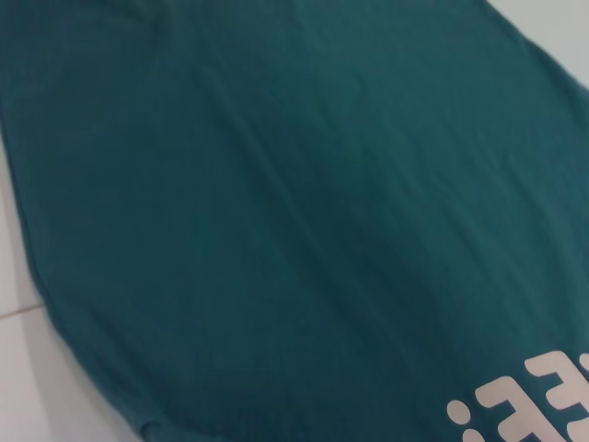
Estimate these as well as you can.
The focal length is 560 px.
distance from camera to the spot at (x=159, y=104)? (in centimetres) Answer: 43.5 cm
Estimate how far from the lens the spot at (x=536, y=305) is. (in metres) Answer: 0.369 m
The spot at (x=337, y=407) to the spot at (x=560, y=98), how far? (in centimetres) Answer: 40.5 cm
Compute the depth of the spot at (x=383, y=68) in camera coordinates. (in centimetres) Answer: 52.6 cm
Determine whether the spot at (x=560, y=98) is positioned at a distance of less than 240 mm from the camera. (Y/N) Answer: N
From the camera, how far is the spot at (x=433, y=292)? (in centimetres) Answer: 36.2 cm
